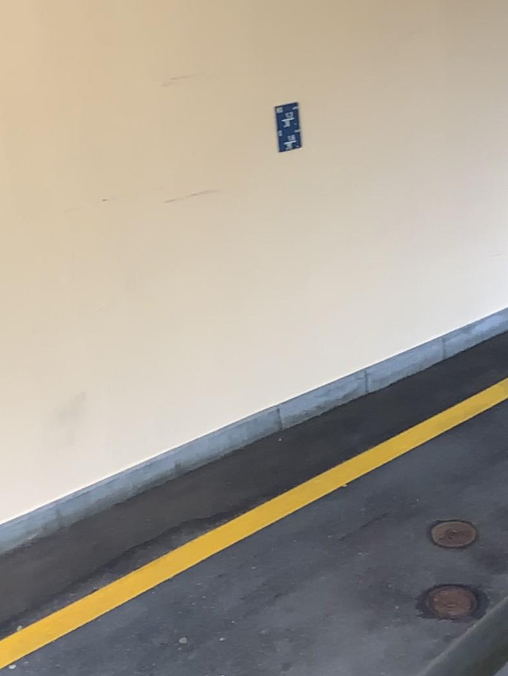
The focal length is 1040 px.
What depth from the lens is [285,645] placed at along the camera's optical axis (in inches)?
151

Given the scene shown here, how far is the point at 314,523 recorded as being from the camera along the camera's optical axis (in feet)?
15.2

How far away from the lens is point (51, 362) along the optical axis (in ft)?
15.1

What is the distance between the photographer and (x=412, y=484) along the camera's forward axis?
15.9 feet

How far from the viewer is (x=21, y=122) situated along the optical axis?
13.9 feet

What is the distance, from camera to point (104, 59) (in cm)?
438

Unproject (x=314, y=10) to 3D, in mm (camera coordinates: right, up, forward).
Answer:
(293, 1576, 4904)

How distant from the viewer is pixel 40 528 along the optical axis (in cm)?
474

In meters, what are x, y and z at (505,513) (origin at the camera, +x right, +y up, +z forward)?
(1.09, -0.76, 4.47)

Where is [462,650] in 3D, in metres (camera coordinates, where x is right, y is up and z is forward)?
(0.18, -0.27, 0.90)

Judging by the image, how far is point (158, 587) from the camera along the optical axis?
14.1 ft

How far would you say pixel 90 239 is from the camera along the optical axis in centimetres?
457
